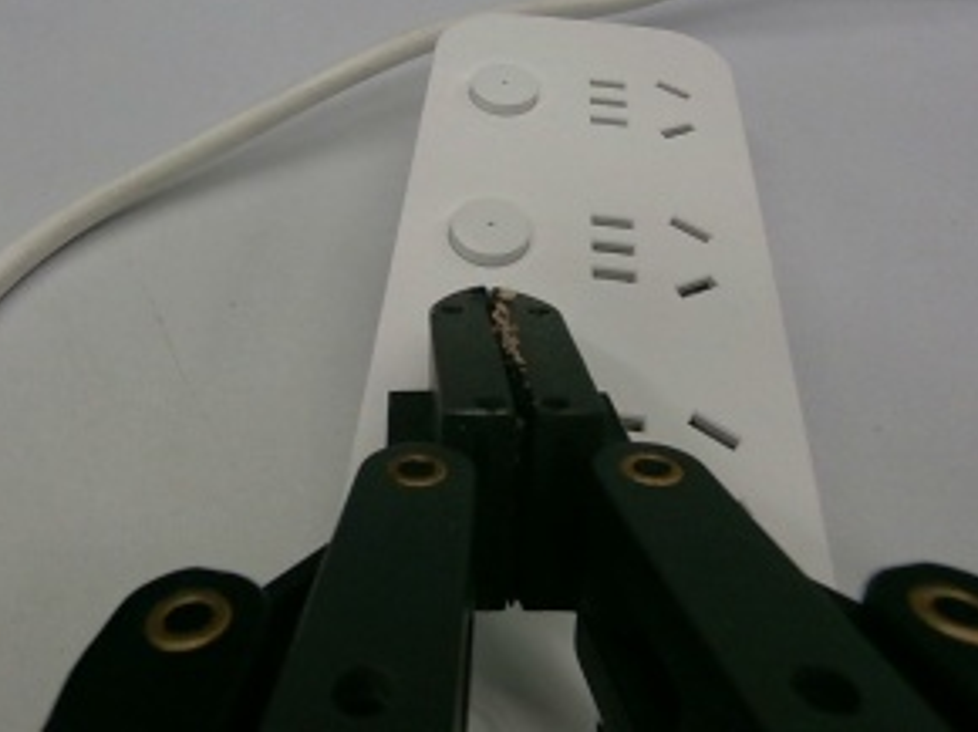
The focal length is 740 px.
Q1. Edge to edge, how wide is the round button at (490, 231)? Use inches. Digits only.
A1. 0.6

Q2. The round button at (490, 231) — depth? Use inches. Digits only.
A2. 5.0

